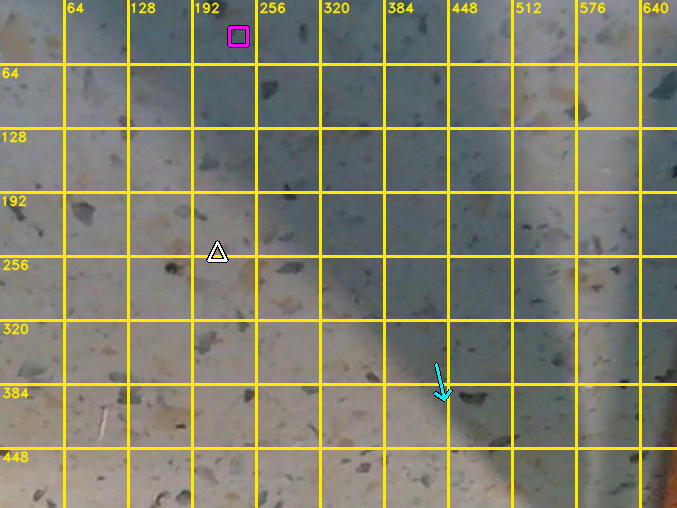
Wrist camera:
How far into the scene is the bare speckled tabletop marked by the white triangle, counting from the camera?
7.5 cm
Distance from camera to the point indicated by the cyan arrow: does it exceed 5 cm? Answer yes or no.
yes
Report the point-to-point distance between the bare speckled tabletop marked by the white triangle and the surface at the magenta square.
2.1 cm
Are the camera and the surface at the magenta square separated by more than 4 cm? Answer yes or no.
yes
